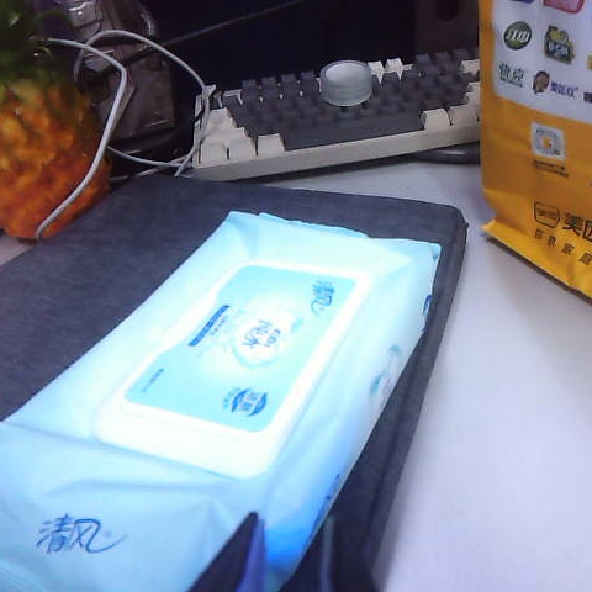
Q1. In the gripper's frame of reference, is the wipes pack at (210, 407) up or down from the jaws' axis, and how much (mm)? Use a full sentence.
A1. The up/down offset of the wipes pack at (210, 407) from the tool axis, in gripper coordinates, is 51 mm down.

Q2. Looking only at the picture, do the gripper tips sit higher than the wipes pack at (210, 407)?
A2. Nope.

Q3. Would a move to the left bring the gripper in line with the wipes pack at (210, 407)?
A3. yep

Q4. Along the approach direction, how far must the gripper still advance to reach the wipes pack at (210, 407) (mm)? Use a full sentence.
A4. The forward offset of the wipes pack at (210, 407) from the gripper's fingertips along the tool axis is 89 mm.

